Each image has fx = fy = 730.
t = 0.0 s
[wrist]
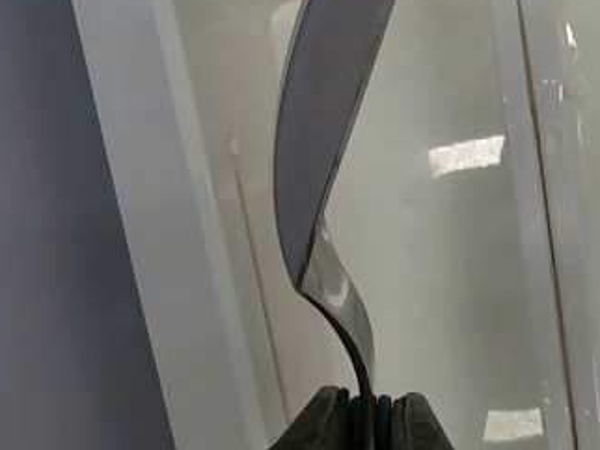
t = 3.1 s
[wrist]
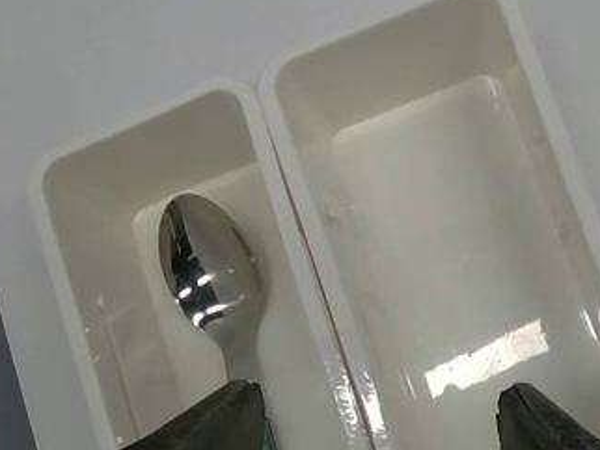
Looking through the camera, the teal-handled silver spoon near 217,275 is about 305 millimetres away.
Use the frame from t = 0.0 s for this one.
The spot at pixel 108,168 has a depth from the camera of 309 millimetres.
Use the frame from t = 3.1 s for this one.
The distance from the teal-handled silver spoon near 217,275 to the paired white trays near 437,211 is 95 millimetres.
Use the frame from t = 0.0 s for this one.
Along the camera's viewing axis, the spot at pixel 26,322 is 290 millimetres out.
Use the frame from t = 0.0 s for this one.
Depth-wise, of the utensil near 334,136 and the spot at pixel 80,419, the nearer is the utensil near 334,136.
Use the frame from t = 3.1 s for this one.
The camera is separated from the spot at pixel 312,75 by 286 millimetres.
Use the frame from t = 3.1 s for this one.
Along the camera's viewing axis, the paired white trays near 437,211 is 306 millimetres out.
